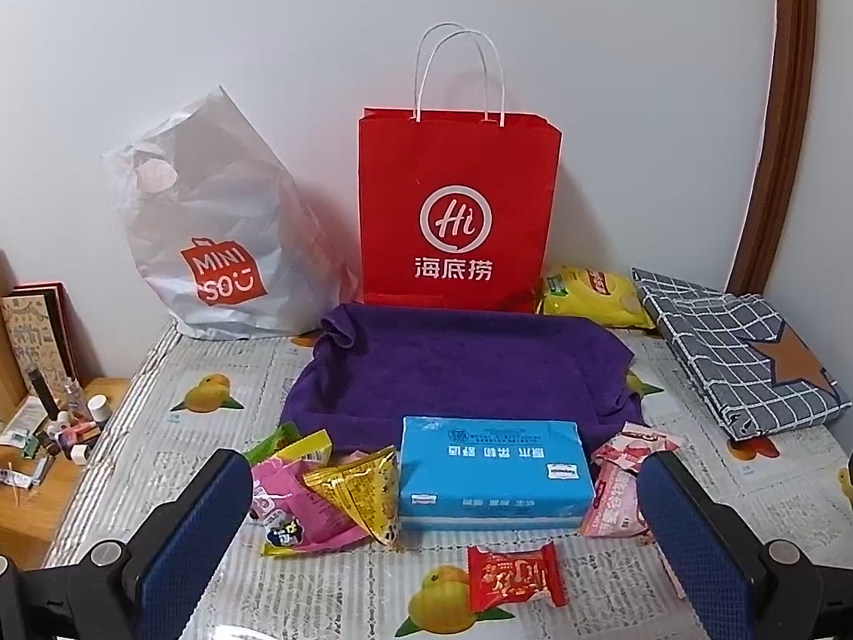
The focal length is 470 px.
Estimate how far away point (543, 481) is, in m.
0.340
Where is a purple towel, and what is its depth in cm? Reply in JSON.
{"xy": [454, 374], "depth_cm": 53.0}
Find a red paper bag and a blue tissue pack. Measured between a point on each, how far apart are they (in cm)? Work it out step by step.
Red paper bag: pixel (458, 208), depth: about 52.6 cm
Blue tissue pack: pixel (492, 476), depth: about 34.1 cm
Difference in the image plane: about 25.0 cm
Depth difference = 52.6 - 34.1 = 18.5 cm
Straight-line distance = sqrt(difference in the image plane^2 + depth difference^2) = sqrt(25.0^2 + 18.5^2) = 31.1 cm
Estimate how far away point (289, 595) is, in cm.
29.2
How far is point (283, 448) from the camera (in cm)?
34.8
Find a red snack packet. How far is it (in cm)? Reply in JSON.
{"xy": [515, 576], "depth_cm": 30.4}
